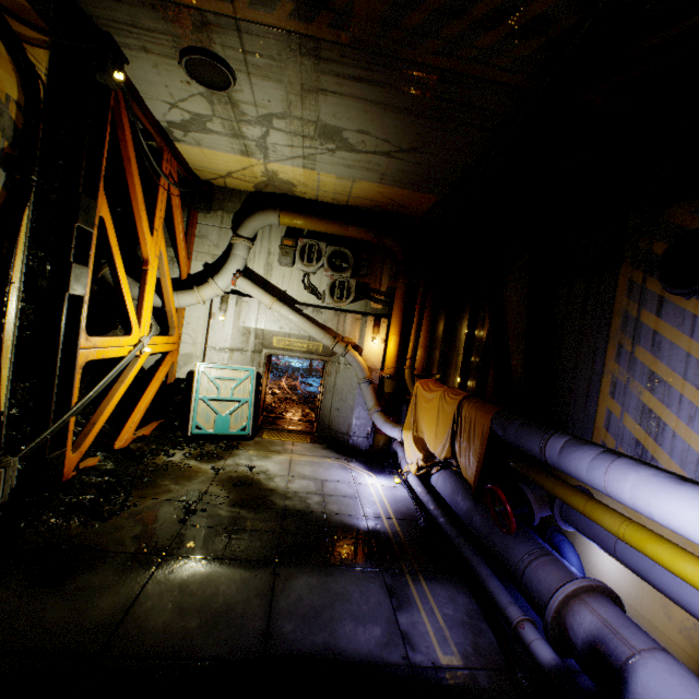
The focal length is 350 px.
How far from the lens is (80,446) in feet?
20.3

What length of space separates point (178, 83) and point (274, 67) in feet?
6.38

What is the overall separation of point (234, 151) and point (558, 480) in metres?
8.98

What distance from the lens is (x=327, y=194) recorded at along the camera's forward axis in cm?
977

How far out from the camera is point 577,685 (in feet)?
10.8

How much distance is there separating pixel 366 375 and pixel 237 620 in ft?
22.9

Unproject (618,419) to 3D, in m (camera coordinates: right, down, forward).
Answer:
(3.83, 1.00, 4.97)

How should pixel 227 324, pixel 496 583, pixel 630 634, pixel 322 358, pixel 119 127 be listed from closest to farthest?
pixel 630 634 < pixel 496 583 < pixel 119 127 < pixel 227 324 < pixel 322 358

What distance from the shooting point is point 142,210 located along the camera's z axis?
23.4ft

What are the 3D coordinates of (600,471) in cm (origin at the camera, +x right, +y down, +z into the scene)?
(269, 131, 375)

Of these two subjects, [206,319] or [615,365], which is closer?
[615,365]

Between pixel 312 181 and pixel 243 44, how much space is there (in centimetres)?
415

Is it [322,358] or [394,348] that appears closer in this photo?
[394,348]

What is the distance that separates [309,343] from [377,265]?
10.5 feet

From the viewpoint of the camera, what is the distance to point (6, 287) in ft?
13.4

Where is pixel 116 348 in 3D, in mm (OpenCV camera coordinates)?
(-4582, -11, 6867)

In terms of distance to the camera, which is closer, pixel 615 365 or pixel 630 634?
pixel 630 634

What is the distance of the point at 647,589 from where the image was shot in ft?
14.0

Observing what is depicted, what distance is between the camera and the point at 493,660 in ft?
12.5

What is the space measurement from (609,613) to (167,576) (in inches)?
198

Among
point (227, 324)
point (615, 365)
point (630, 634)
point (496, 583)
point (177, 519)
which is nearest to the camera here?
point (630, 634)

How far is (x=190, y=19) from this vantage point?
466cm

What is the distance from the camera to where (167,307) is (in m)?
9.30
